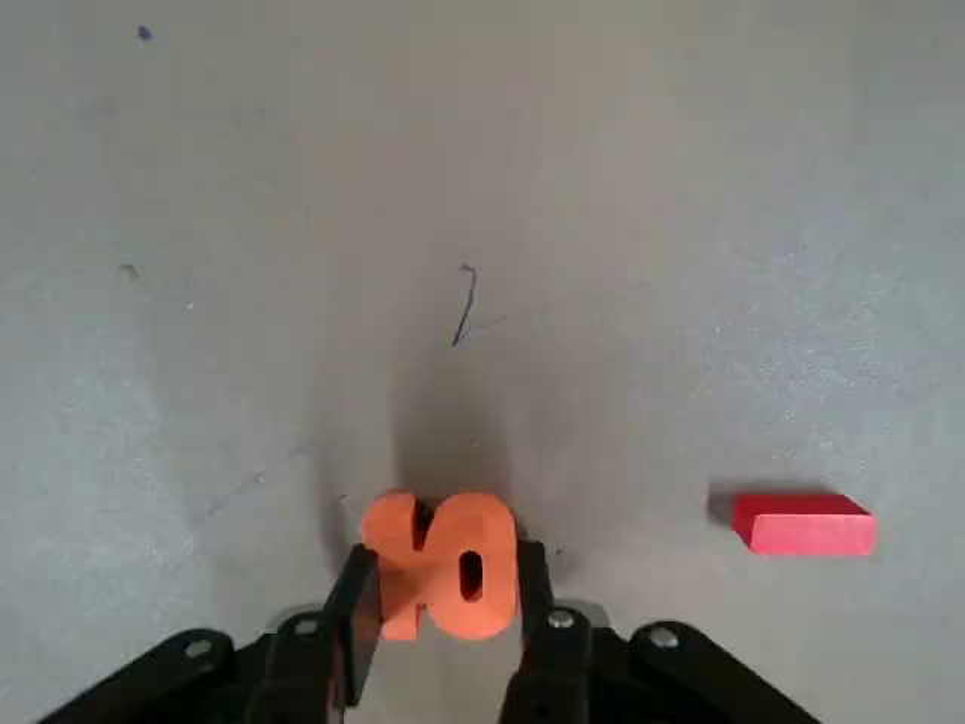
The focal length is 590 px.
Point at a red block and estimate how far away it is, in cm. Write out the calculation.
Location: (822, 524)
Edge pixels: (805, 495), (805, 555)
Apparent span = 555 - 495 = 60 px
Real span: about 1.5 cm
Depth = focal length * real span / apparent span = 590 * 1.5 / 60 = 14.8 cm
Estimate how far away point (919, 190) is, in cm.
14.2
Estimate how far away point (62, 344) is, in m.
0.152
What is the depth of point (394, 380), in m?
0.153
